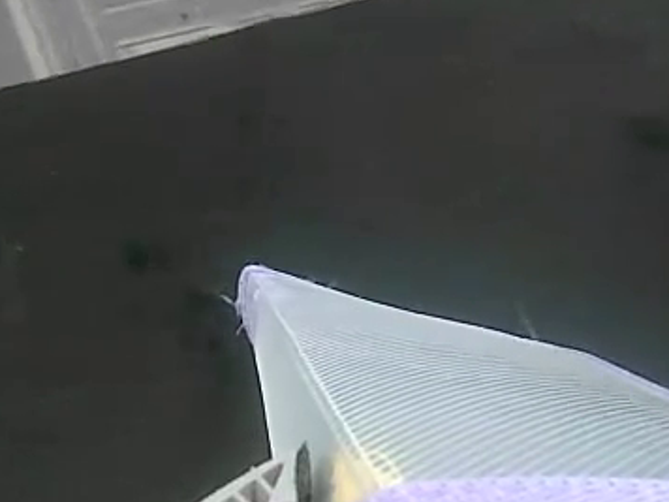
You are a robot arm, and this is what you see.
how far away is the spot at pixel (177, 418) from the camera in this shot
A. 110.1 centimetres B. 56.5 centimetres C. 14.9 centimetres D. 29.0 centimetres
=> D
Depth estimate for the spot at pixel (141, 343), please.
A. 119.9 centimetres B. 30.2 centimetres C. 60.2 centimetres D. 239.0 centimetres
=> B
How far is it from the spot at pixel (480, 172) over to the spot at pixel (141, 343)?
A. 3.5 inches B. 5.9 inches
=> B
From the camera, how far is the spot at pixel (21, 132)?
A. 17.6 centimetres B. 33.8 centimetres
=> B
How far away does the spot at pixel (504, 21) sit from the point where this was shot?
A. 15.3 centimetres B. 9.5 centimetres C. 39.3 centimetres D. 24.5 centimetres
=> C
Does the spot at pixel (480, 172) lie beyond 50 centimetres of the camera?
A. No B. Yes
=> A
